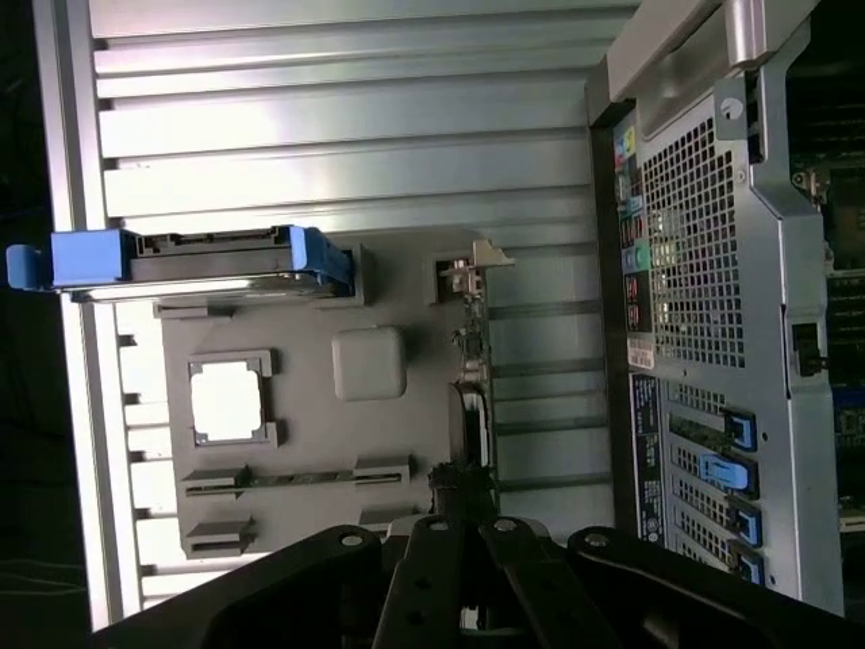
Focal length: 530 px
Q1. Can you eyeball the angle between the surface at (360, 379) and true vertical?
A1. 89°.

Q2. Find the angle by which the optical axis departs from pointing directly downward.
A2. 1°.

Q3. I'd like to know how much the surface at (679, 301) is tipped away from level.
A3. 90°.

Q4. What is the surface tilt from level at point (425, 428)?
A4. 2°.

